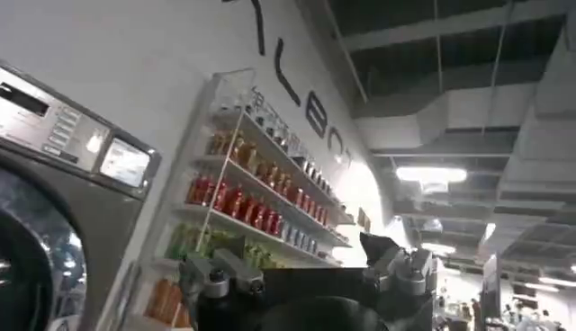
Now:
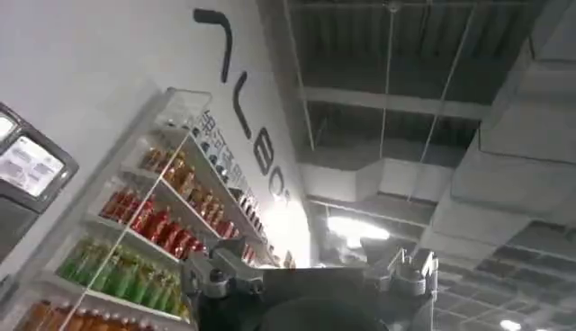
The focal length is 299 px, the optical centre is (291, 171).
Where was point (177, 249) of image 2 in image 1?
[257, 221]
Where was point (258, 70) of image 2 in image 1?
[293, 33]
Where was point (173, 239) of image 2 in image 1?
[251, 213]
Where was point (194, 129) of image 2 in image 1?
[247, 107]
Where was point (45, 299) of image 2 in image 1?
[163, 277]
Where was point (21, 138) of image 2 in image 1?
[114, 140]
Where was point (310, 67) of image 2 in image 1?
[346, 14]
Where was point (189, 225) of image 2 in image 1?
[261, 198]
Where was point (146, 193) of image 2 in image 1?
[218, 176]
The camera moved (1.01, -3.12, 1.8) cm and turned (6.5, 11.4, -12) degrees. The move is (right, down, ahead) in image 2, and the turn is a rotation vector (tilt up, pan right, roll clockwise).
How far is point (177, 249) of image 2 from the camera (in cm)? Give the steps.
Match in image 1: (257, 221)
Lens distortion: small
With the camera's turn undone = (257, 221) rotated by (-6.5, -11.4, 12) degrees = (179, 244)
Shift in y = 244 − 249 = -5 px, too small to triangulate
Estimated depth ≈ 208.4 cm
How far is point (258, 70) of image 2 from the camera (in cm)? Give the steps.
Match in image 1: (293, 33)
Lens distortion: small
With the camera's turn undone = (293, 33) rotated by (-6.5, -11.4, 12) degrees = (259, 68)
Shift in y = 68 − 70 = -2 px, too small to triangulate
Estimated depth ≈ 321.0 cm
